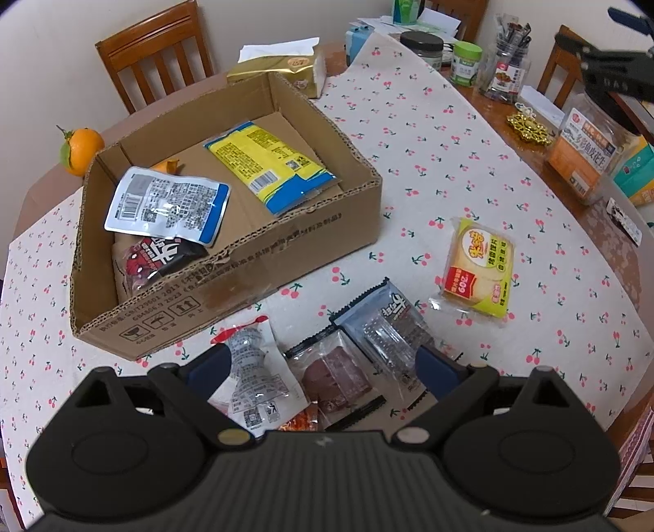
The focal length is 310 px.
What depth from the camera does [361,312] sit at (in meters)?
0.229

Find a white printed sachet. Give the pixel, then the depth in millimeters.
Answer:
(254, 376), 193 millimeters

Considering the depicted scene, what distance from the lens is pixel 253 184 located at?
0.270m

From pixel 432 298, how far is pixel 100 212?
350 millimetres

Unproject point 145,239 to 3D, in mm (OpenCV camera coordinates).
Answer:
(-167, -34, 249)

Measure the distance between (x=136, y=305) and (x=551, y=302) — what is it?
344 millimetres

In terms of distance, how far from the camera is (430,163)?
12.46 inches

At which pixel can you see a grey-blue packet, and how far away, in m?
(384, 323), 0.219 m

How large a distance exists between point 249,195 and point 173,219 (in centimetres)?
7.8

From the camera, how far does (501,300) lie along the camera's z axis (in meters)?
0.215

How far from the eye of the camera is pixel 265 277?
0.227 meters

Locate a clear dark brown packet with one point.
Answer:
(339, 373)

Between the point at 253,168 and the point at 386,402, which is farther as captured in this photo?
the point at 253,168

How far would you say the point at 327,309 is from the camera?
0.246 metres

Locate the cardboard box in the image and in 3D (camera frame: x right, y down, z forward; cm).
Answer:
(229, 261), at (-6.0, -0.9, 19.0)

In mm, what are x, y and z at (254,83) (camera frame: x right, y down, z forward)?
(-86, -241, 321)

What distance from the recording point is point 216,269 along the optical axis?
189 mm

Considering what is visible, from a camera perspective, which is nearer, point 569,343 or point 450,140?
point 569,343

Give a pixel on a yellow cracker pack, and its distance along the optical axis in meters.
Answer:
[480, 269], 0.229 meters

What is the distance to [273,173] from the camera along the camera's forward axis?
274 mm

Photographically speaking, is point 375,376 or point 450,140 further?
point 450,140

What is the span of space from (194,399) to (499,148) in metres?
0.415
